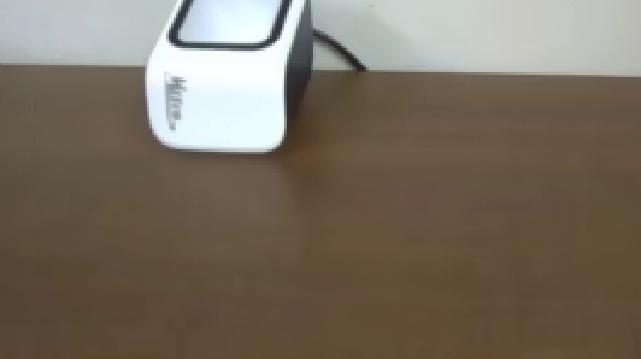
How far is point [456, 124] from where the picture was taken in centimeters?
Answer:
Around 54.3 centimeters.
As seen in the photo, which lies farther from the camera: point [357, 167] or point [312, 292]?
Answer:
Point [357, 167].
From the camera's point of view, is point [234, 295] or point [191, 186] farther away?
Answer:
Point [191, 186].
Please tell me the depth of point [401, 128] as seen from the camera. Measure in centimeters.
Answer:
Around 54.1 centimeters.
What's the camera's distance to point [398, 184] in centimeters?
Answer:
Around 47.6 centimeters.
